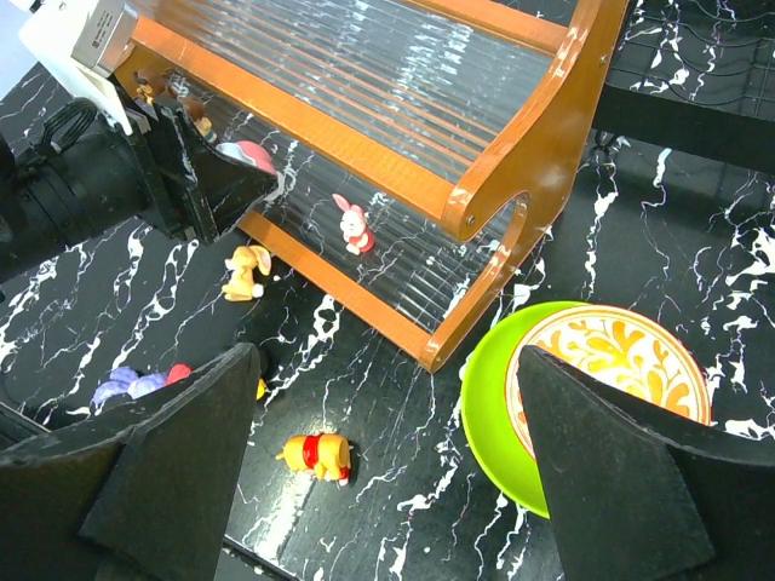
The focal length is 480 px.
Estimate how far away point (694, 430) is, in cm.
8.0
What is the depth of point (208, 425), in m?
0.11
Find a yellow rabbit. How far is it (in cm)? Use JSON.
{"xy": [248, 271], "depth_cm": 40.8}
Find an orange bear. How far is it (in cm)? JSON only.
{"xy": [316, 458], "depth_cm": 32.5}
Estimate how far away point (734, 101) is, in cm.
41.8
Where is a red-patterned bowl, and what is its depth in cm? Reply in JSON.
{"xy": [612, 363], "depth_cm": 32.0}
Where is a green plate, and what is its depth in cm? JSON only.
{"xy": [484, 412], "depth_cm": 33.7}
